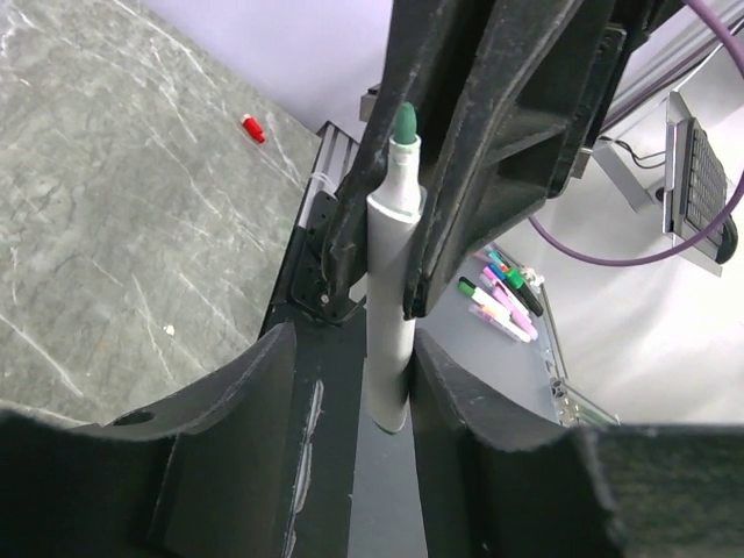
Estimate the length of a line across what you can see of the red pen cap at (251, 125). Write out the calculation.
Actual span ≈ 4.1 cm
Edges: (244, 115), (263, 142)
Span in the image = sqrt((263 - 244)^2 + (142 - 115)^2) = 33 px
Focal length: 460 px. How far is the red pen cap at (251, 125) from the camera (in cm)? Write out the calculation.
Distance = focal length * actual span / span in the image = 460 * 4.1 / 33 = 57.2 cm
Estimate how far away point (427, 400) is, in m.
0.086
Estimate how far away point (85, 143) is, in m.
0.408
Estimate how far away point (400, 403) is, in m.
0.131
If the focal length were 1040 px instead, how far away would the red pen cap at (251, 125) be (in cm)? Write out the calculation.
Distance = focal length * actual span / span in the image = 1040 * 4.1 / 33 = 129.2 cm
